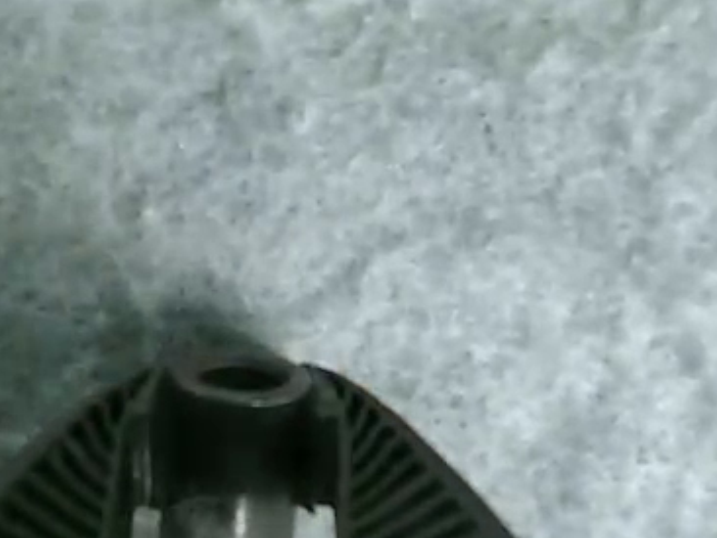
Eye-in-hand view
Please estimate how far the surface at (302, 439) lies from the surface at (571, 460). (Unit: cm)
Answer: 4.8 centimeters
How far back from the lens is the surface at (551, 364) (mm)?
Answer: 141 millimeters
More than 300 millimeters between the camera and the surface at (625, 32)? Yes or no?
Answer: No
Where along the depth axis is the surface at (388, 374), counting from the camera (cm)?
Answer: 14.0 centimeters
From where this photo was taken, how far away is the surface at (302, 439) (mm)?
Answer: 115 millimeters
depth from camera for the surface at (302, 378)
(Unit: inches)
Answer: 4.6 inches
